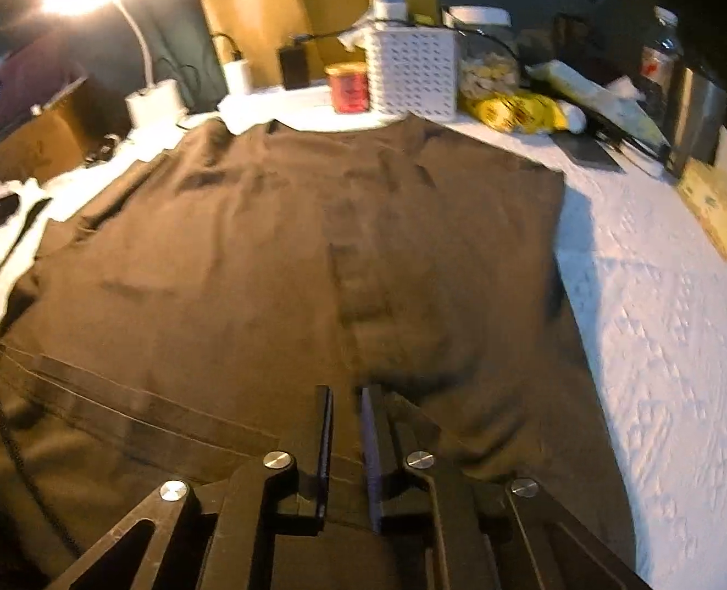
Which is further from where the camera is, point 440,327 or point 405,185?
point 405,185

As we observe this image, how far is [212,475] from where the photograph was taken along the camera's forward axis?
122mm

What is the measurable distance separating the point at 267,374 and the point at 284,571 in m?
0.094

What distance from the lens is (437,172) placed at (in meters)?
0.257

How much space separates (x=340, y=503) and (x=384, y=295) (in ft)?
0.353

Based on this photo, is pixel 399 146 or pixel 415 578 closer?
pixel 415 578

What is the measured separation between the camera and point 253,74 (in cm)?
41.5

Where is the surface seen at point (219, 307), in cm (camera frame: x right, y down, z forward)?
(-8.5, 0.7, 18.6)

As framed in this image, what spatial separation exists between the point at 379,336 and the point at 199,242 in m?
0.155

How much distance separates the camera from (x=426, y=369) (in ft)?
0.493

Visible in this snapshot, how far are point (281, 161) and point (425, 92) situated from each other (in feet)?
0.597

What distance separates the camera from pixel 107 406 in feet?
0.460

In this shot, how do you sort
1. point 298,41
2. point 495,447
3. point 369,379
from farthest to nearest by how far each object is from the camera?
point 298,41
point 369,379
point 495,447

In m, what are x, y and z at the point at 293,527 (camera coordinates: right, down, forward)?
(-0.015, 0.052, 0.061)

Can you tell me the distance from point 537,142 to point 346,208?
24.4cm

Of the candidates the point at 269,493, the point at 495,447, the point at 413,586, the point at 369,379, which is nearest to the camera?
the point at 269,493

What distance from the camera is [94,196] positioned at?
31.0 cm

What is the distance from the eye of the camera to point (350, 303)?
18.0 centimetres

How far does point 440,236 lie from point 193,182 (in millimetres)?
232

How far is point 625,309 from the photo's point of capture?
0.165 m

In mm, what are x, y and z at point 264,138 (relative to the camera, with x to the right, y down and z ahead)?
(-107, -173, 331)

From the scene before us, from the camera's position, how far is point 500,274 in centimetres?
18.2

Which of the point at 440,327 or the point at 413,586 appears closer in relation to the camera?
the point at 413,586
